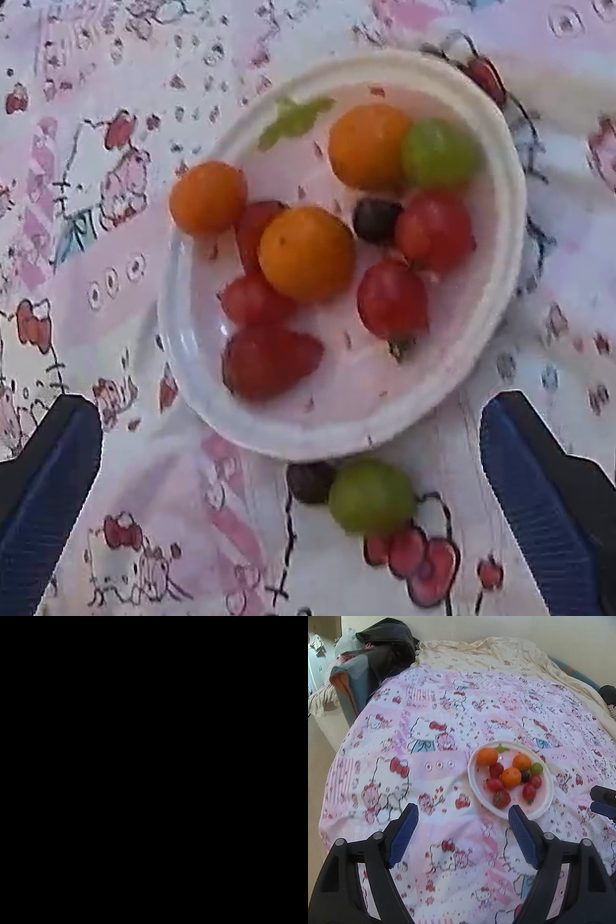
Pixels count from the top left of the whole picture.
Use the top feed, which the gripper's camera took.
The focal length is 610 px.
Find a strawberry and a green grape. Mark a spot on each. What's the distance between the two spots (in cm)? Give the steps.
Strawberry: pixel (268, 362), depth ~ 26.8 cm
Green grape: pixel (441, 152), depth ~ 24.5 cm
Difference in the image plane ~ 11.6 cm
Depth difference = 26.8 - 24.5 = 2.3 cm
Distance = sqrt(difference in the image plane**2 + depth difference**2) = sqrt(11.6**2 + 2.3**2) = 11.8 cm
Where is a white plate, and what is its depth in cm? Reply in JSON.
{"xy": [498, 278], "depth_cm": 22.0}
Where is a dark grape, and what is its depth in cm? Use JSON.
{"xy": [311, 482], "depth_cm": 23.8}
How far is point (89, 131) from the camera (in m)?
0.466
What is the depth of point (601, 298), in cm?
19.5
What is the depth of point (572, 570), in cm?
6.9
